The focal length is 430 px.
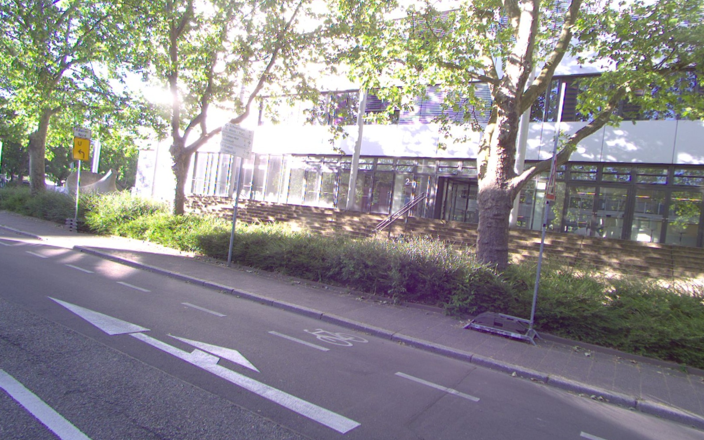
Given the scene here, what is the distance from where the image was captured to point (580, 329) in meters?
7.19

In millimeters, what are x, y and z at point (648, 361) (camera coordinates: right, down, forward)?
(4520, 2074, 6500)

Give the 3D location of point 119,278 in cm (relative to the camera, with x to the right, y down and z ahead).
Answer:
(-463, 112, 871)

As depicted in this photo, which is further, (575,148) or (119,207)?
(119,207)

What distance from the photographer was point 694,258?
12.7 meters

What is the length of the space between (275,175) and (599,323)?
3506 cm

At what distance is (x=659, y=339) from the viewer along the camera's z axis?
21.4 ft

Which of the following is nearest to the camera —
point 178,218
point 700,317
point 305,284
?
point 700,317

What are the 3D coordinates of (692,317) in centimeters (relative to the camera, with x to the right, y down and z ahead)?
(599, 164, 751)

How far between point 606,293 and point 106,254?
456 inches

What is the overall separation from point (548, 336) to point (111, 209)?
45.8ft

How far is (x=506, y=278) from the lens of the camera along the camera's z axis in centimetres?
834

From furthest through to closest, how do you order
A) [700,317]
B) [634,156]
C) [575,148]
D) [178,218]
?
[634,156] → [178,218] → [575,148] → [700,317]

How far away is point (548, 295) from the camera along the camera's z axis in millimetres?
7824

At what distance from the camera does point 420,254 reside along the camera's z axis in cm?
892

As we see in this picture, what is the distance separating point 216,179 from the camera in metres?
31.9

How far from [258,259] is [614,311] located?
789 centimetres

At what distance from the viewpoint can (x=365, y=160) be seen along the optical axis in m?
30.4

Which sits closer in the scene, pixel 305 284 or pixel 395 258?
pixel 395 258

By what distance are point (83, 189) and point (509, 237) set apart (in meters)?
17.0

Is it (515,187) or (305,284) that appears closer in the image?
(515,187)

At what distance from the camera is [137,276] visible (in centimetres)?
932

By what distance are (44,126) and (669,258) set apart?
80.7 feet
